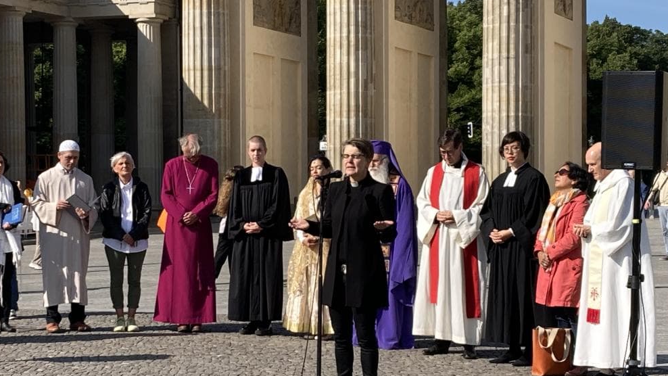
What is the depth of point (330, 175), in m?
9.250
